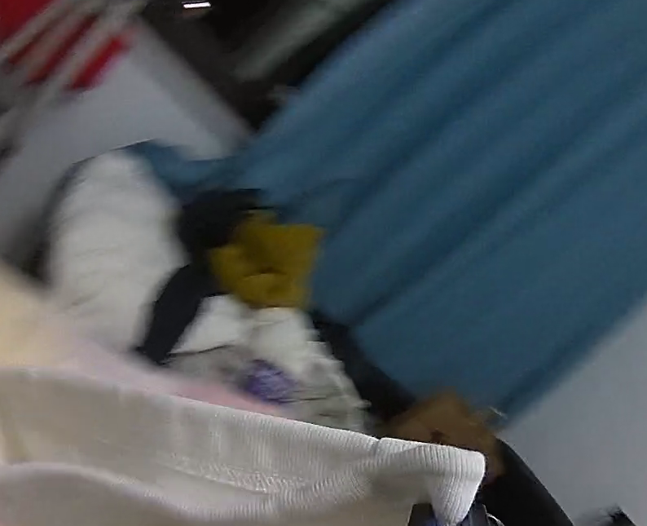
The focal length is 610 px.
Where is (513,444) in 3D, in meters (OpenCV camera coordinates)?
(0.717, 0.685, 2.170)

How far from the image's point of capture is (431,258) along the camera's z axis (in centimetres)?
189.9

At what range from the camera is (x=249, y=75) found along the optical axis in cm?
178.3

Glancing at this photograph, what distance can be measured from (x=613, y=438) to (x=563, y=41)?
4.434ft

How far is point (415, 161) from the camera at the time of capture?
69.30 inches

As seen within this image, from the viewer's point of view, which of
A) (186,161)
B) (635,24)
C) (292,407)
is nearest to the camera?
(292,407)

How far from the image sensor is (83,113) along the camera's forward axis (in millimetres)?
1534

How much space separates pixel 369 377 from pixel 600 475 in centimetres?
86.3

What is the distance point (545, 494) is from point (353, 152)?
1240mm

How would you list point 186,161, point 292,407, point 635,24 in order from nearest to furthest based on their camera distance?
point 292,407, point 186,161, point 635,24

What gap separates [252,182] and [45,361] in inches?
42.04

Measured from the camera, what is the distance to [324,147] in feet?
5.383

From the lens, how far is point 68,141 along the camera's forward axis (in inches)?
60.64

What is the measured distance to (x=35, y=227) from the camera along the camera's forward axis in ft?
5.157

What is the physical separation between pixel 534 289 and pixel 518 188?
38.4 centimetres

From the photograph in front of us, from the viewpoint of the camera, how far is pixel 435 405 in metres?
1.834

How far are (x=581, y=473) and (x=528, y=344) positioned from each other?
0.508m

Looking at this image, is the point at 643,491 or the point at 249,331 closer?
the point at 249,331

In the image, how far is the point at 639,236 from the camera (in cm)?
204.5

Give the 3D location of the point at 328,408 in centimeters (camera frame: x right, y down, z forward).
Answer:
(0.8, 32.0, 132.8)

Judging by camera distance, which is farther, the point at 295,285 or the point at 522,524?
the point at 522,524

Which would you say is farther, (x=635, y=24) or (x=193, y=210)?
(x=635, y=24)

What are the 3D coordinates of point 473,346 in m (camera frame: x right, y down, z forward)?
(0.519, 0.285, 2.056)
